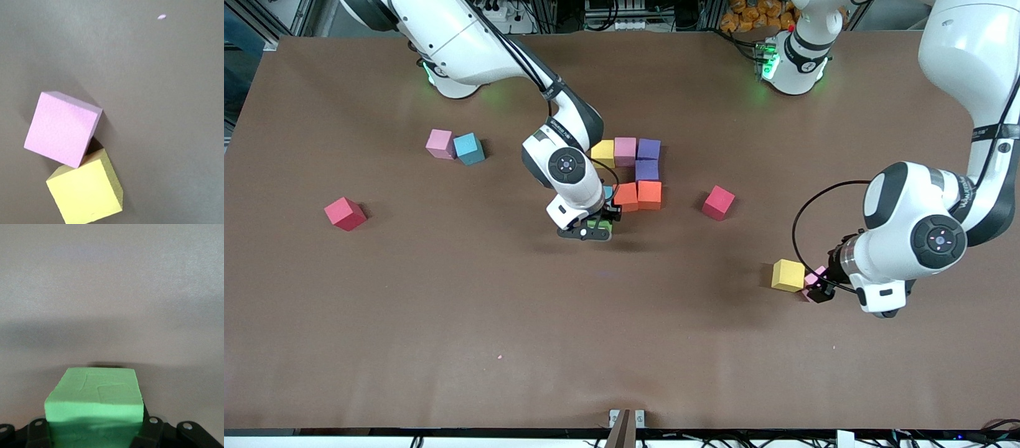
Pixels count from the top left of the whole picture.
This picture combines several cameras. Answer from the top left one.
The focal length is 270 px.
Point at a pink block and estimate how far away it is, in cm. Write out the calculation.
Position in the image: (62, 128)
Endpoints: (32, 117), (90, 139)
Apparent span = √((90 − 32)² + (139 − 117)²) = 62 px
Physical span ≈ 6.1 cm
Depth = focal length × physical span ÷ apparent span = 270 × 6.1 ÷ 62 = 26.6 cm
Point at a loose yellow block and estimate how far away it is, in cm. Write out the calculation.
Position in the image: (85, 198)
Endpoints: (77, 169), (99, 219)
Apparent span = √((99 − 77)² + (219 − 169)²) = 55 px
Physical span ≈ 6.0 cm
Depth = focal length × physical span ÷ apparent span = 270 × 6.0 ÷ 55 = 29.5 cm
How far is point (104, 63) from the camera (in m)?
0.310
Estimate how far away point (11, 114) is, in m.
0.334
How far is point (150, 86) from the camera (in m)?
0.309
